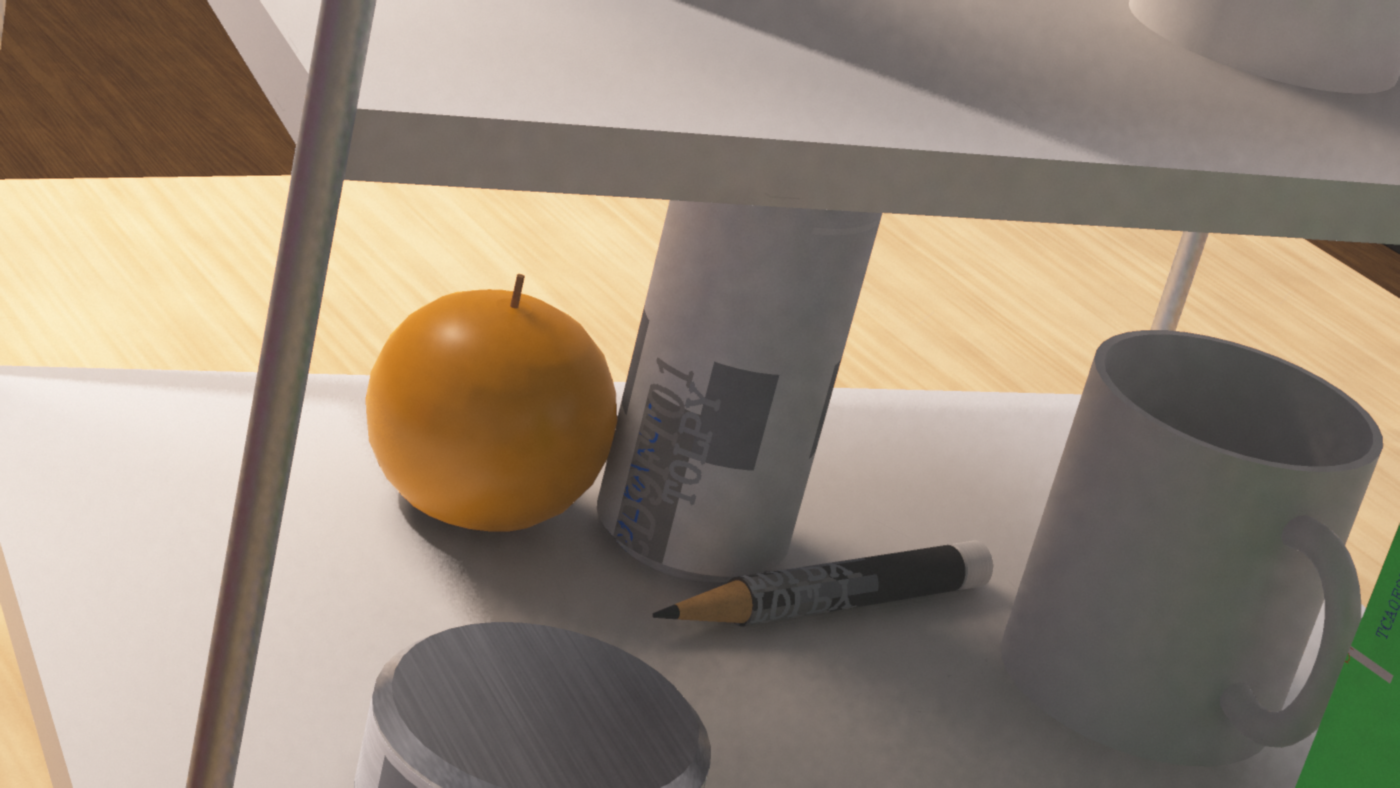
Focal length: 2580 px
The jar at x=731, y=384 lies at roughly 744 mm from the camera.
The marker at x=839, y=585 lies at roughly 773 mm from the camera.
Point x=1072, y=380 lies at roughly 1020 mm from the camera.
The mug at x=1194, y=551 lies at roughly 718 mm from the camera.
